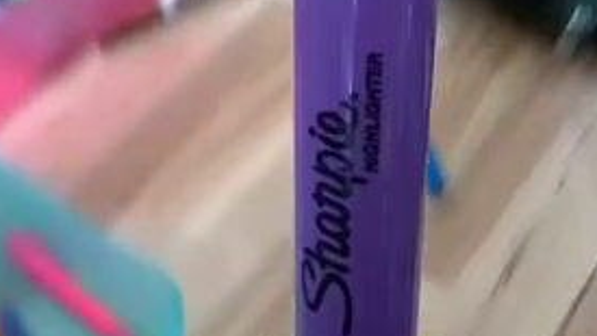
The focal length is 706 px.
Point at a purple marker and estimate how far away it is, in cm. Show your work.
Position in the image: (361, 125)
Opposite edges: (296, 232), (422, 232)
Apparent span = 422 - 296 = 126 px
Physical span ≈ 1.5 cm
Distance = focal length * physical span / apparent span = 706 * 1.5 / 126 = 8.4 cm
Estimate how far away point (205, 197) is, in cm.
38.0
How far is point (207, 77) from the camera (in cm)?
41.7
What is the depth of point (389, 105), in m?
0.08
